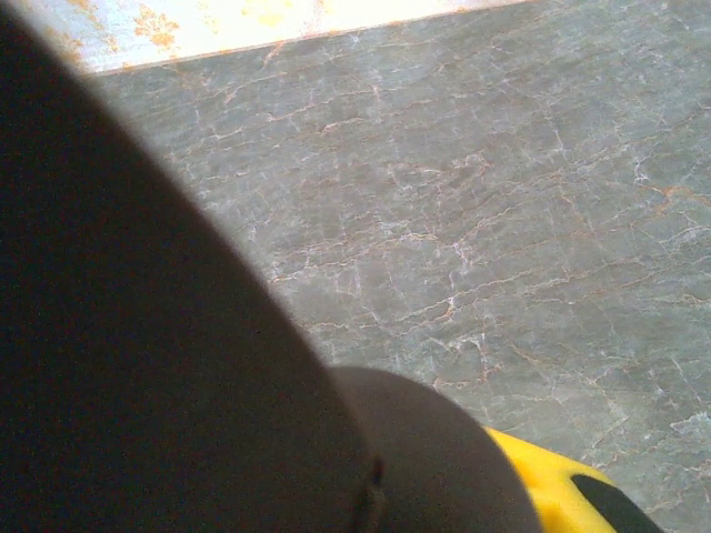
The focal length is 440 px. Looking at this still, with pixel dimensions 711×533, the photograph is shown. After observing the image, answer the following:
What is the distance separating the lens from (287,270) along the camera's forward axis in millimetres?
342

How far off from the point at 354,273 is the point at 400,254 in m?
0.04

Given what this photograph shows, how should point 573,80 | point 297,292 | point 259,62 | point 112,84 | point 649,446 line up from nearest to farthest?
point 649,446, point 297,292, point 573,80, point 259,62, point 112,84

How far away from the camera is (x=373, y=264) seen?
327 millimetres

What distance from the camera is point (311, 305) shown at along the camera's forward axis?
320 millimetres

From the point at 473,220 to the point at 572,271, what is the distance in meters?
0.08

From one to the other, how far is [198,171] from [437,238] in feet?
0.81

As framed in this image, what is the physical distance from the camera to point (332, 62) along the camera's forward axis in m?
0.47

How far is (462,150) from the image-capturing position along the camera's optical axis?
14.31 inches

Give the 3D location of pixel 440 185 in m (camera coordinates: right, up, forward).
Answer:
(0.065, 0.062, 0.350)

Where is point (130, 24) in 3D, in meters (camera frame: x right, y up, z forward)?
(-0.276, 0.286, 0.516)

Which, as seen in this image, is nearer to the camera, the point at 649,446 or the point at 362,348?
the point at 649,446

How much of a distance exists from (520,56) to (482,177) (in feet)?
0.49

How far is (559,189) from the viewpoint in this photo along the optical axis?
0.32 metres

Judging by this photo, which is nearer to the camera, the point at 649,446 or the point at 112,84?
the point at 649,446

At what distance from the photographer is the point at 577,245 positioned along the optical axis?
29.8 cm

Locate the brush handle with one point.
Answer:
(541,472)

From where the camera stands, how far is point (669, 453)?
22.8 centimetres
